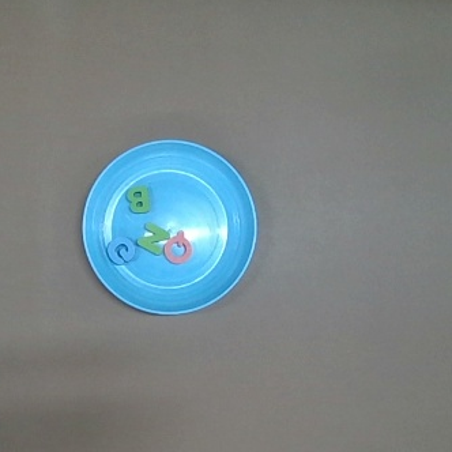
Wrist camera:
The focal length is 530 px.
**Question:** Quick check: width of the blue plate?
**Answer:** 7.8 inches

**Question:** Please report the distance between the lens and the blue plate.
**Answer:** 24.3 inches

